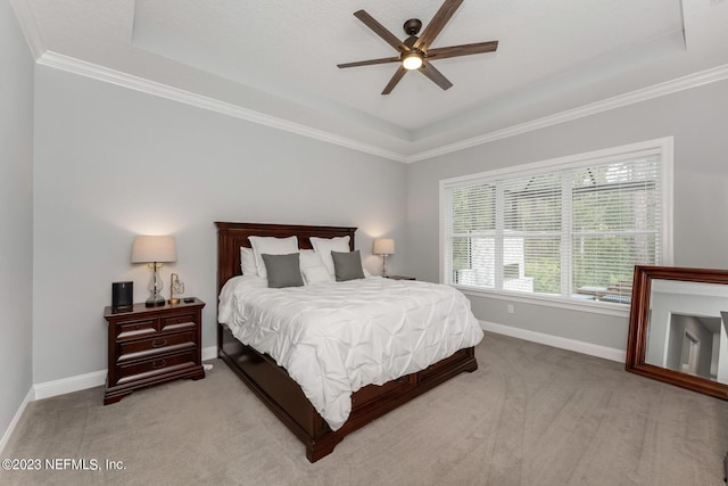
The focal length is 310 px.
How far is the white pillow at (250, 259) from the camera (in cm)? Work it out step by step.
Edge pixels: (246, 247), (250, 275)
Real span ≈ 31.2 cm
Span in pixels = √((250 − 246)² + (275 − 247)²) = 28 px
Depth = focal length × real span / span in pixels = 310 × 31.2 / 28 = 345.4 cm
